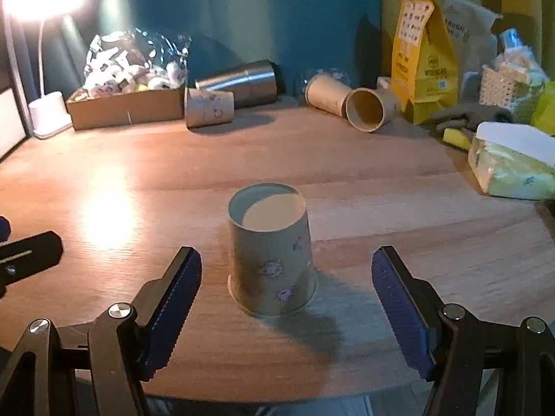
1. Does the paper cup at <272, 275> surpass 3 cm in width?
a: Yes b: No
a
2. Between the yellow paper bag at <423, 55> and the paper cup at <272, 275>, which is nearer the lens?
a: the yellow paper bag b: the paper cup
b
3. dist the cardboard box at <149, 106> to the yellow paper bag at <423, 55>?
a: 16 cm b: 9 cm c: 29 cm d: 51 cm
d
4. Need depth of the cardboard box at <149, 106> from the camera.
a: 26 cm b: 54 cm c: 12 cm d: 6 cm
b
